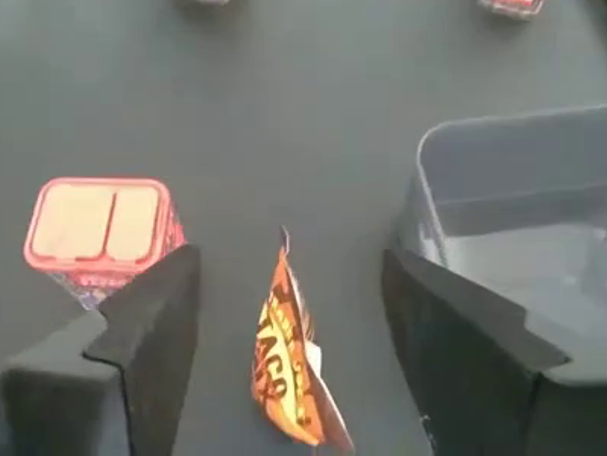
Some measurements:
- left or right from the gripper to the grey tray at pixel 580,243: Right
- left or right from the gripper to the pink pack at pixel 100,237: Left
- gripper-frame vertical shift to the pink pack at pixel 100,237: 4.8 cm down
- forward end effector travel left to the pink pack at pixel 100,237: 11.0 cm
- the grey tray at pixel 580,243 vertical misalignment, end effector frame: 8.5 cm down
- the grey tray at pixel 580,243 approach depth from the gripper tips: 17.6 cm
